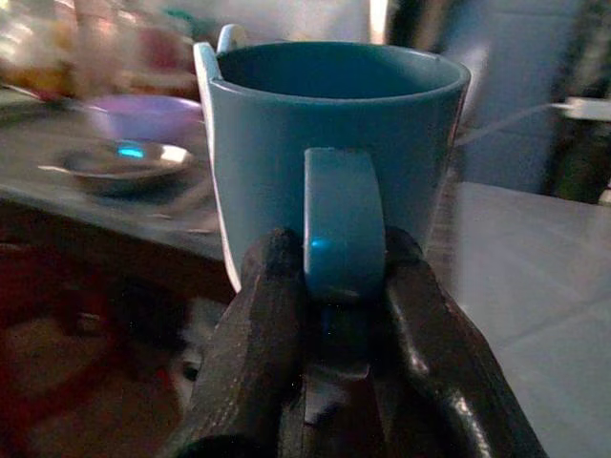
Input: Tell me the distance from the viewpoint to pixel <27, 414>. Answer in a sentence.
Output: Pixel <27, 414> appears at a camera distance of 82.0 cm.
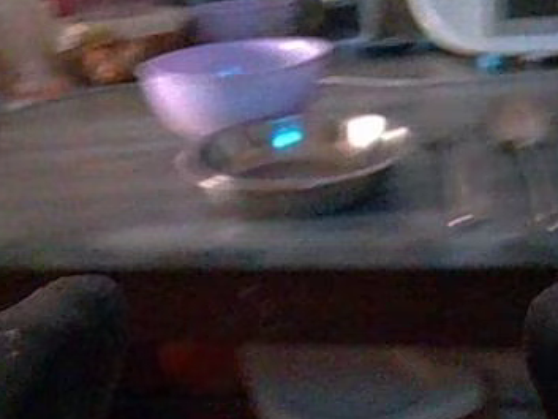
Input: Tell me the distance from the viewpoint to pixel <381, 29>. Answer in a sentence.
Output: Pixel <381, 29> appears at a camera distance of 87.6 cm.
